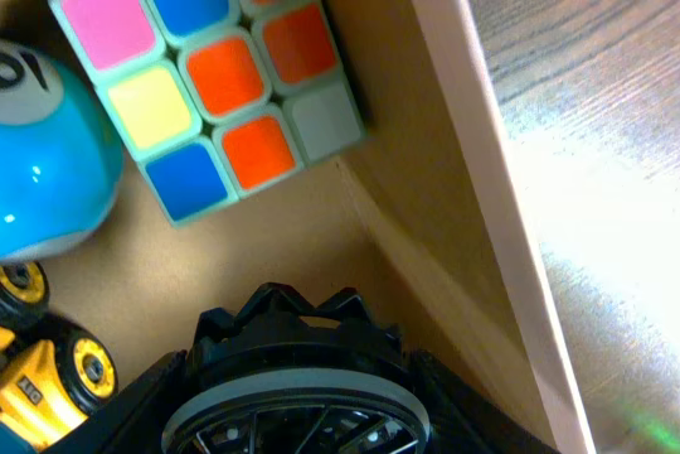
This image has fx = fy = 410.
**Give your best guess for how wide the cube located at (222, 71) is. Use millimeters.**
18 mm

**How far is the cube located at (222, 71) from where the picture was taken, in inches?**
3.7 in

